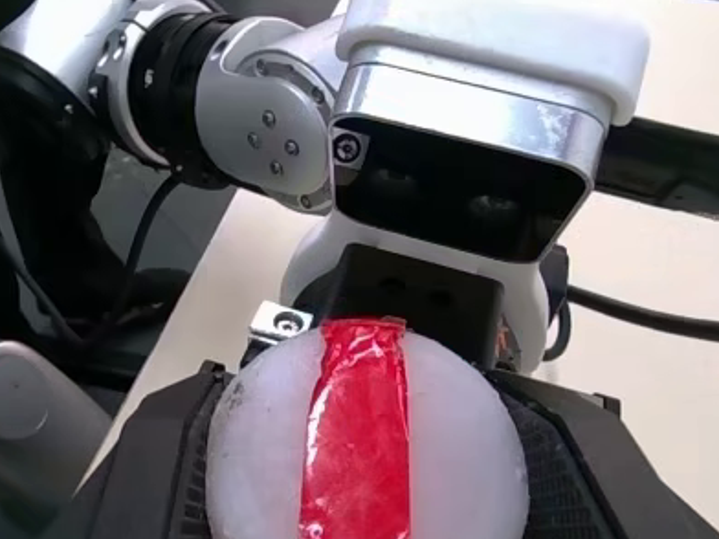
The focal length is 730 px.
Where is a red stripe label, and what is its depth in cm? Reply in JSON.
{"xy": [354, 492], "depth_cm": 7.6}
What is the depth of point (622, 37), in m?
0.102
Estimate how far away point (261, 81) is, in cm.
24.7
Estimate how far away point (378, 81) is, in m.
0.107
